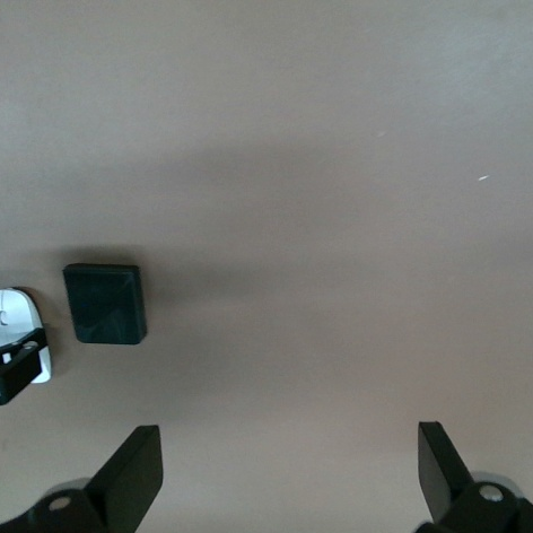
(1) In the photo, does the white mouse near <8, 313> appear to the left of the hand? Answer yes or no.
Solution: Yes
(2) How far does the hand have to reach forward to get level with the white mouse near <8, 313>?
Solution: 28.0 cm forward.
